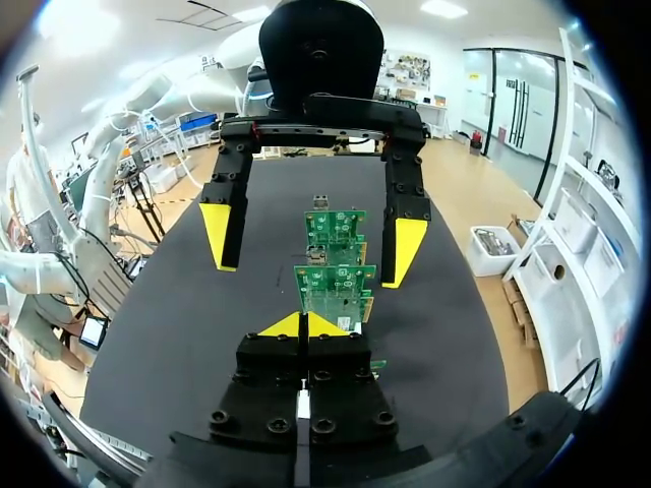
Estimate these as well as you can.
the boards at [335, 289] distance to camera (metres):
0.189
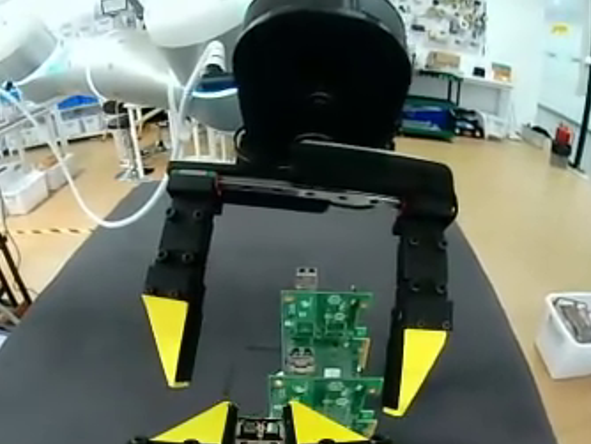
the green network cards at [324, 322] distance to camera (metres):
0.262
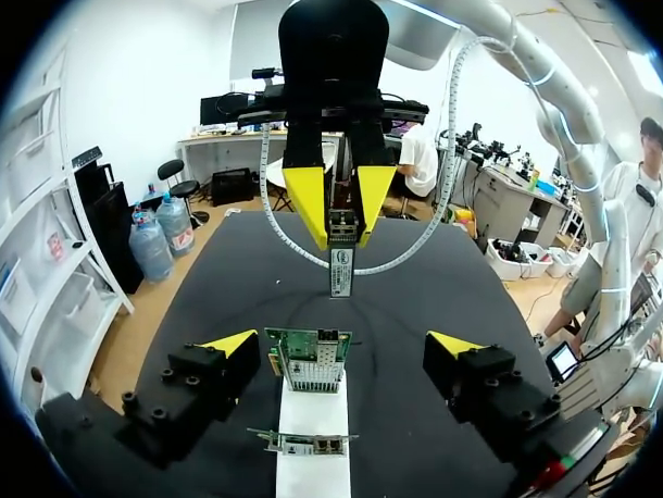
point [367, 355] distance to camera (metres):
0.295
